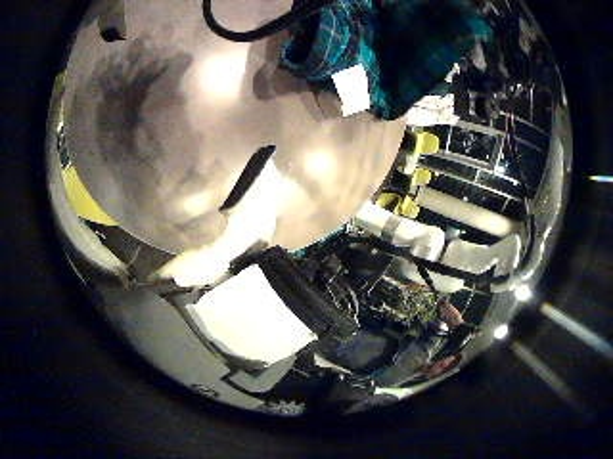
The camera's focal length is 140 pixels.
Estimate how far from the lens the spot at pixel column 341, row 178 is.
27.3 cm
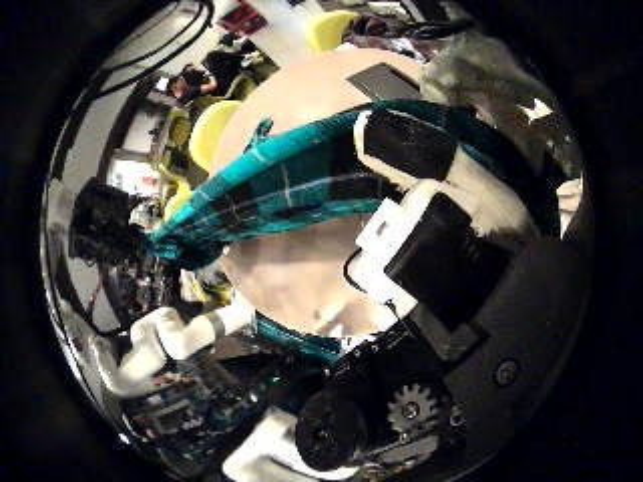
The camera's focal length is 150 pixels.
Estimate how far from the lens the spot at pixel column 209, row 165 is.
63.2 cm
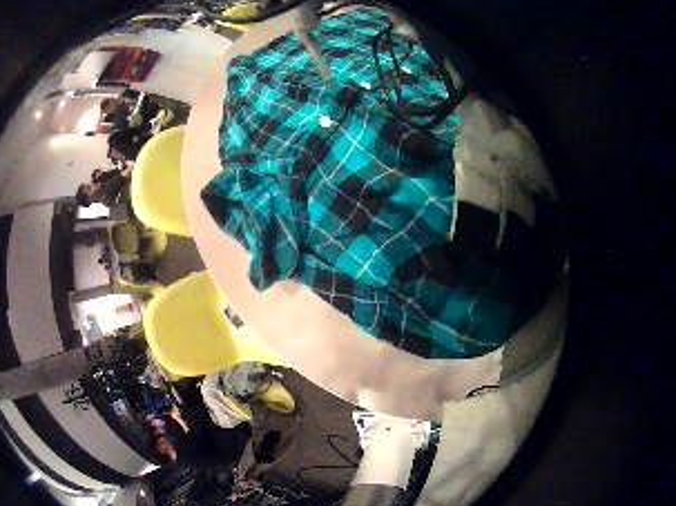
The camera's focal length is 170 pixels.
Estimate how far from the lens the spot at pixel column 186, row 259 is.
143.3 cm
